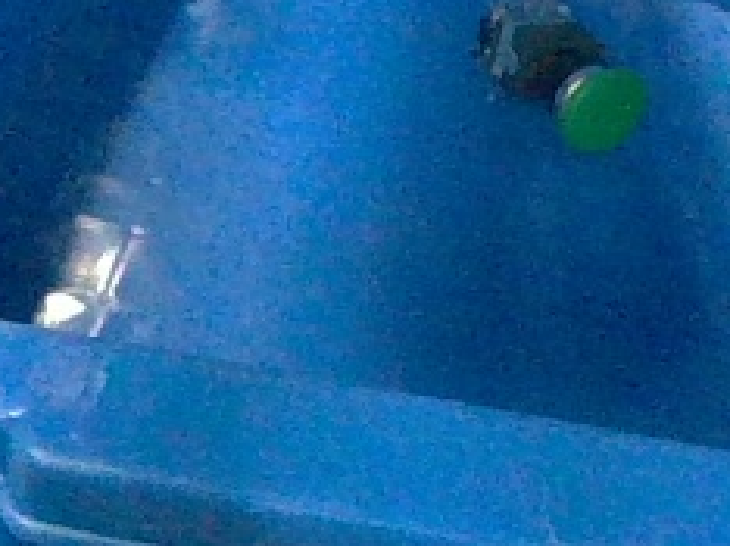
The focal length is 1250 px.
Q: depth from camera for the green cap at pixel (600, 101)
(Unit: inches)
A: It's roughly 19.7 inches from the lens.
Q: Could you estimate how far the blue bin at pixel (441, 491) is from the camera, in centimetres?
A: That's 15.6 centimetres.
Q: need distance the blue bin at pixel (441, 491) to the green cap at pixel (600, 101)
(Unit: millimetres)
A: Somewhere around 364 millimetres.
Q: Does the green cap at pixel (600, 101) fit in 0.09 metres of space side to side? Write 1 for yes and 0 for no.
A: 1
